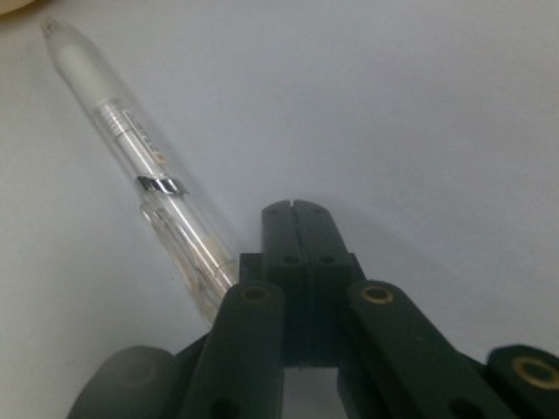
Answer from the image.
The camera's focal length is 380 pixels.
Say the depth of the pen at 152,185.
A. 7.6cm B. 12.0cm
B.
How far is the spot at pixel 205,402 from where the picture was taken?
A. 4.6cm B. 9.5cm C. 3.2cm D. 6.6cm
A.
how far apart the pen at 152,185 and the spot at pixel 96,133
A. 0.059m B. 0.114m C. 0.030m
C.
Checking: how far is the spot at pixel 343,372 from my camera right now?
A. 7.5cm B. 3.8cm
A.
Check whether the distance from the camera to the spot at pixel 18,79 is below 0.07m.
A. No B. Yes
A.
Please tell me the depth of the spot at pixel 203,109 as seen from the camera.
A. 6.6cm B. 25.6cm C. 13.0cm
C.
